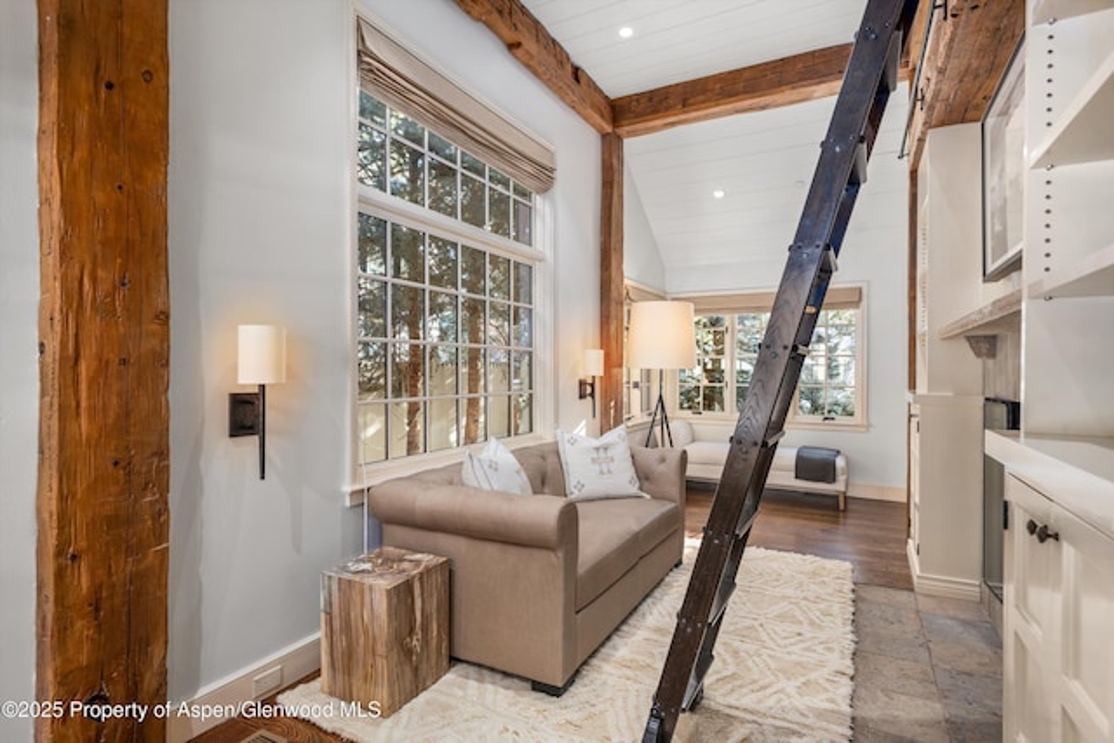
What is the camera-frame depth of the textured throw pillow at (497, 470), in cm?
262.0
